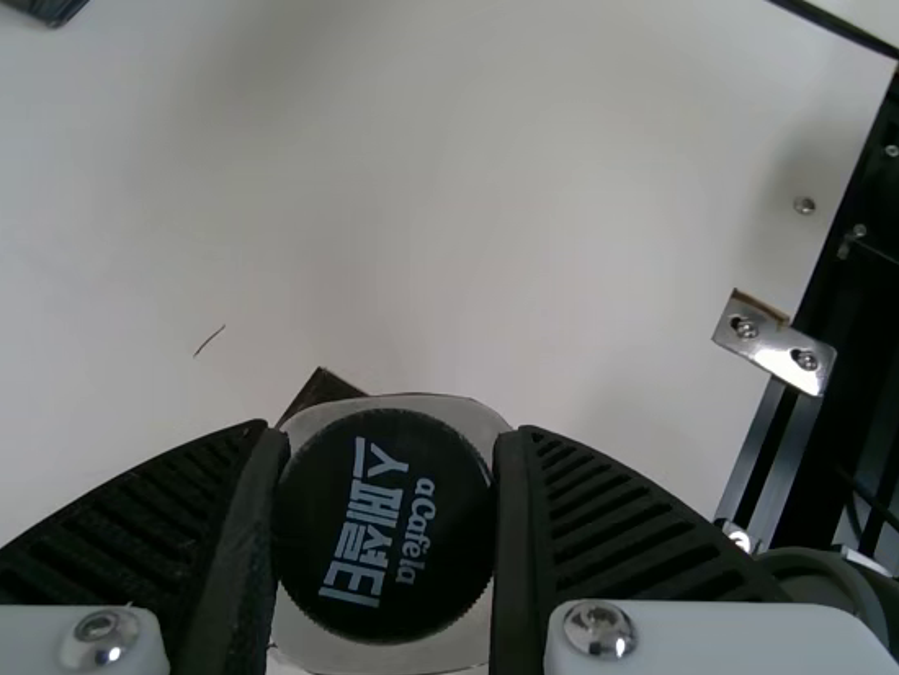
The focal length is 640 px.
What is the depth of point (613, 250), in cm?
37.3
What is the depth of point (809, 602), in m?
0.23
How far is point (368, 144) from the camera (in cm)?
37.6
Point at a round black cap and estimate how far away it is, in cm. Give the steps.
Position in the image: (386, 497)
Edge pixels: (383, 409), (383, 643)
Span in pixels = 643 - 409 = 234 px
True span: about 3.9 cm
Depth = focal length * true span / span in pixels = 640 * 3.9 / 234 = 10.7 cm
